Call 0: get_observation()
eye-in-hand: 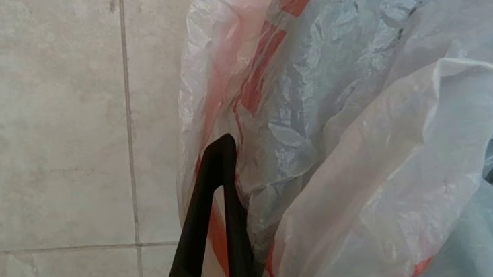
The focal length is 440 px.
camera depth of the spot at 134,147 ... 0.357 m
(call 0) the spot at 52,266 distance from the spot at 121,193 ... 0.087 m
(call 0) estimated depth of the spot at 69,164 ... 0.352 m
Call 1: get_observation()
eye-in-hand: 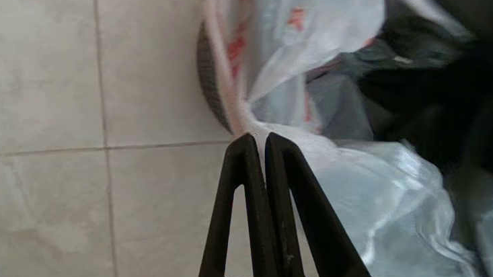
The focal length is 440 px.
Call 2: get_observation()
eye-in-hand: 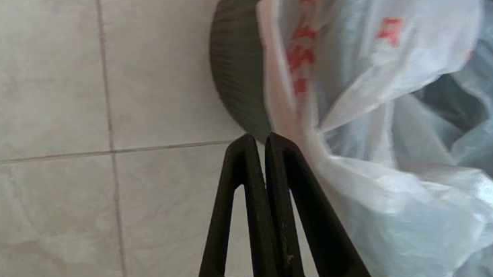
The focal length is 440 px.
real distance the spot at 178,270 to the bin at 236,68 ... 0.233 m
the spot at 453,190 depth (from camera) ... 0.168 m
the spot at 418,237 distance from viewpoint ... 0.160 m
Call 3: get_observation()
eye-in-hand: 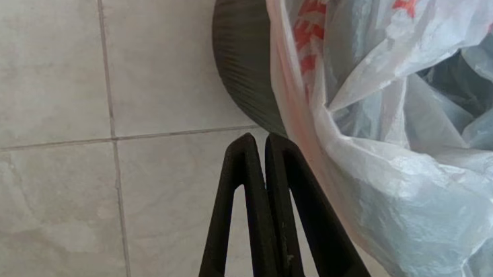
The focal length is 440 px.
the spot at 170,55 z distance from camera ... 0.390 m
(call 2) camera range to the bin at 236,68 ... 0.325 m
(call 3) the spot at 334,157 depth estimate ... 0.137 m
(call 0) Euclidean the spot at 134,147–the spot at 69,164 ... 0.055 m
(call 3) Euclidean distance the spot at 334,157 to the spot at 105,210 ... 0.316 m
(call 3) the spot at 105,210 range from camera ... 0.402 m
